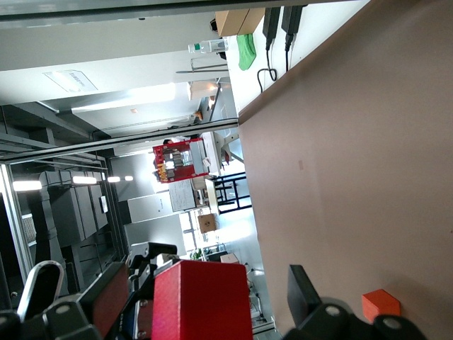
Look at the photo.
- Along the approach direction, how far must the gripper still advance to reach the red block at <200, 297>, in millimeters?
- 7 mm
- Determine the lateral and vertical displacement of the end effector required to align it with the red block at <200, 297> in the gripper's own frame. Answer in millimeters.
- left by 7 mm and down by 21 mm
